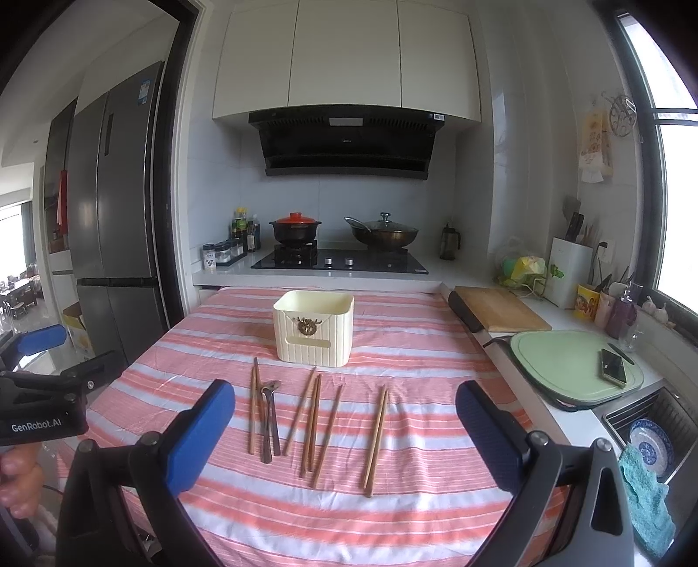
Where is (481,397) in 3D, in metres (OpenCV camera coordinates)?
(0.055, 0.039, 0.092)

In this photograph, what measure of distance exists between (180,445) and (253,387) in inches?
17.69

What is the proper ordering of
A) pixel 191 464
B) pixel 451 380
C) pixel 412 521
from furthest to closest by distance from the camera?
pixel 451 380, pixel 412 521, pixel 191 464

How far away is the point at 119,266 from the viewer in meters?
0.953

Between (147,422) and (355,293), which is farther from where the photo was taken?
(355,293)

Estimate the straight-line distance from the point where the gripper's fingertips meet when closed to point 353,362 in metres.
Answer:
0.460

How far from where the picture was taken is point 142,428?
32.8cm

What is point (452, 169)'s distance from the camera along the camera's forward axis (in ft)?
4.359

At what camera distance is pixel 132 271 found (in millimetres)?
959

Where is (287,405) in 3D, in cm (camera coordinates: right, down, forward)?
(-10.1, 18.5, 44.3)

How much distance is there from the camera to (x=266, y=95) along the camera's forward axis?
0.902 m

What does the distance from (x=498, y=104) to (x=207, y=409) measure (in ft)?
4.347

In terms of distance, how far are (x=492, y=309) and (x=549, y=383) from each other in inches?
13.47

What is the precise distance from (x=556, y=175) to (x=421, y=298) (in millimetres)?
762

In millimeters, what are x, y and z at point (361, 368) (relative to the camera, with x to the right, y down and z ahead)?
(36, 143, 556)

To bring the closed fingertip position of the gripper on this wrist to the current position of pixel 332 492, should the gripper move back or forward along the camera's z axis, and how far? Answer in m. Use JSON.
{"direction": "forward", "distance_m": 0.156}

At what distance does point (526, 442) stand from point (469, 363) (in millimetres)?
566

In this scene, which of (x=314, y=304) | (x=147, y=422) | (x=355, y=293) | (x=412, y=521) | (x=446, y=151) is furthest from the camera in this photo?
(x=446, y=151)

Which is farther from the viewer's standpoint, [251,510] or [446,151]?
[446,151]

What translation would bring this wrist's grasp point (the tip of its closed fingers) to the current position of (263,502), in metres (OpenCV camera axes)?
(-0.103, 0.218, 0.128)

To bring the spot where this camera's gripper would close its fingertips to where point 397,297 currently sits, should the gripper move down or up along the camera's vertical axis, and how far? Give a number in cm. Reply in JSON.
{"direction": "up", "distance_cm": 5.2}

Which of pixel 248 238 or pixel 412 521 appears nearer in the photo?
pixel 412 521

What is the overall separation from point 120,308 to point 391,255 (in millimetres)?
1406

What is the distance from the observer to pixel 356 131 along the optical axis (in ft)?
3.675

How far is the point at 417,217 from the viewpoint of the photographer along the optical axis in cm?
144.1

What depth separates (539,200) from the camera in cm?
81.8

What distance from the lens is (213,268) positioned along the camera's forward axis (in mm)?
1066
